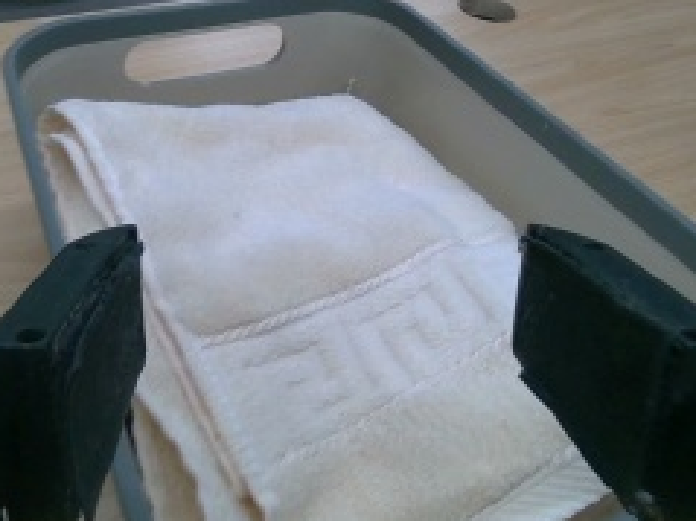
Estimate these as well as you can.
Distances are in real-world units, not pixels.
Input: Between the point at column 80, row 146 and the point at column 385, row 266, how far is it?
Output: 11.9 centimeters
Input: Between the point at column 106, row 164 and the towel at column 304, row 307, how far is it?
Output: 8.7 centimeters
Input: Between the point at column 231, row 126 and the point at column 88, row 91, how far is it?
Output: 7.4 centimeters
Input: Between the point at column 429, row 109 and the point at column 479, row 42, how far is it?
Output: 21.4 centimeters
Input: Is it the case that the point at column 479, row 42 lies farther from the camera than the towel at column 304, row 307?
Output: yes
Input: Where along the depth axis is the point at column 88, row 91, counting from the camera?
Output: 27.9 centimeters
